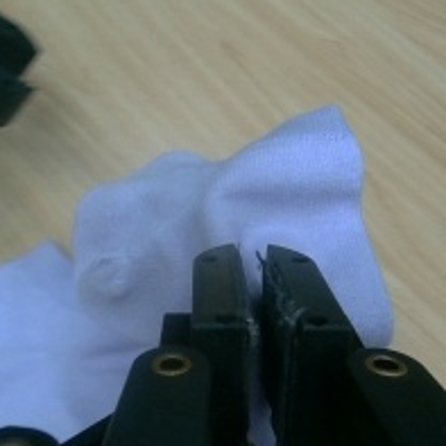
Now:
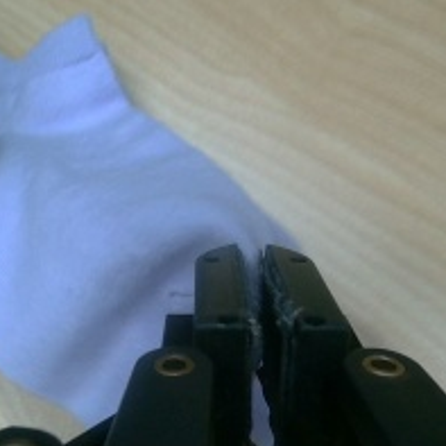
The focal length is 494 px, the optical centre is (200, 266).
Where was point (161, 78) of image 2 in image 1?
hidden
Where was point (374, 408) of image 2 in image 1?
on the gripper
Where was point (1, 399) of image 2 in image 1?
out of view
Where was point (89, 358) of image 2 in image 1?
out of view
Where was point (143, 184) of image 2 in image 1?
out of view
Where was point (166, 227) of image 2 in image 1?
out of view
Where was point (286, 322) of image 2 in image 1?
on the gripper
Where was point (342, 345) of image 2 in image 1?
on the gripper
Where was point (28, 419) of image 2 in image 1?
out of view
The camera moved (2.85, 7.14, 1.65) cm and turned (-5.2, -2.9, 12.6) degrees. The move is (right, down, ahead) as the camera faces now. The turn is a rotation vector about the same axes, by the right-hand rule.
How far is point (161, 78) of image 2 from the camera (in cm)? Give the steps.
Match in image 1: hidden, so can't triangulate
Depth by eye ≈ 19.8 cm
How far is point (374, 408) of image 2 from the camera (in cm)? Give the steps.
Match in image 1: it moves with the camera, so can't triangulate
Depth by eye ≈ 6.2 cm
